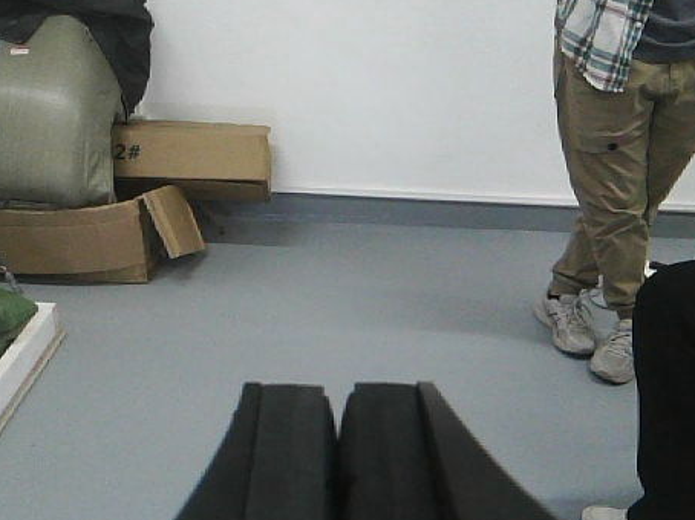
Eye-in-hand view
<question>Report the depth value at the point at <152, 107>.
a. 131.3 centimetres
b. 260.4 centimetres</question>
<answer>b. 260.4 centimetres</answer>
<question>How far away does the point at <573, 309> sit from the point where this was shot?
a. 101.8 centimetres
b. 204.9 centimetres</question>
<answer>b. 204.9 centimetres</answer>
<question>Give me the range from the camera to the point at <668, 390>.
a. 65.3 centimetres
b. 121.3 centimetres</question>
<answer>b. 121.3 centimetres</answer>
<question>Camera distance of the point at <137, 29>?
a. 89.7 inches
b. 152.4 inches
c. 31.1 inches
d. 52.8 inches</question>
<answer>a. 89.7 inches</answer>
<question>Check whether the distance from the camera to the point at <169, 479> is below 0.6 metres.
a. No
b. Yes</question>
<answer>a. No</answer>
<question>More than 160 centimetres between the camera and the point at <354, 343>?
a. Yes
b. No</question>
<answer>a. Yes</answer>
